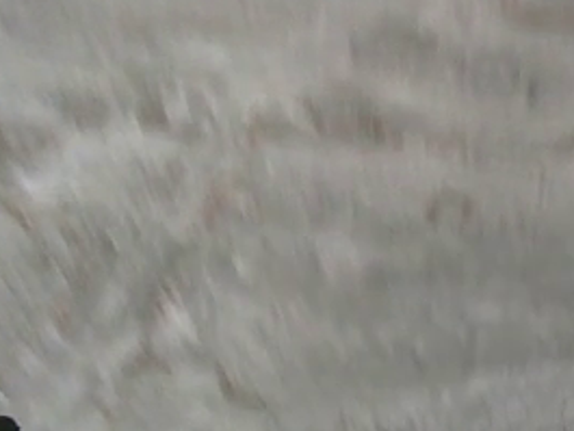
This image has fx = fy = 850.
range to the spot at pixel (215, 172): 29 cm
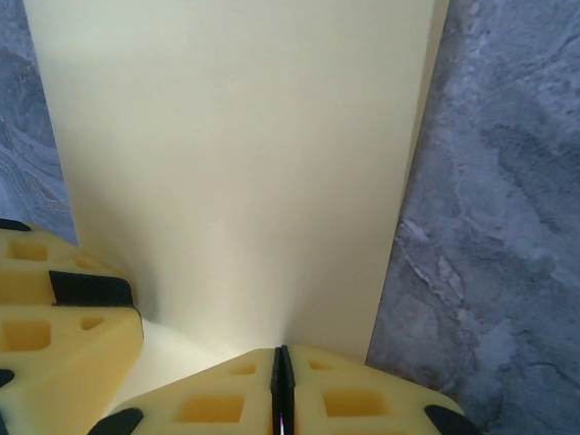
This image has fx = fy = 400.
range to the spot at pixel (206, 121): 9 cm
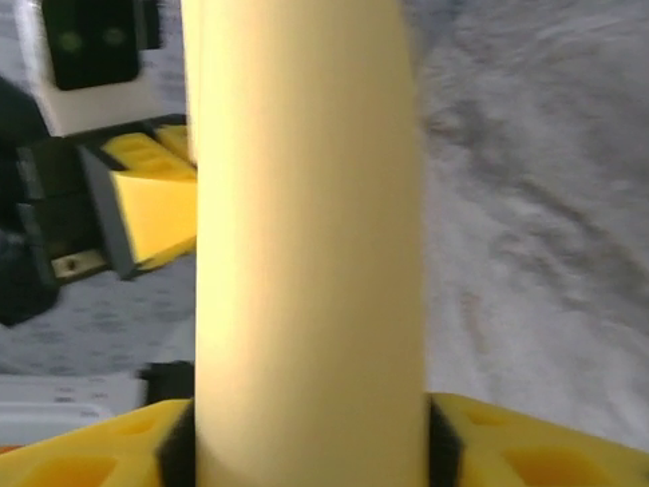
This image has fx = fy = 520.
range to the spot at pixel (149, 474): 7 cm
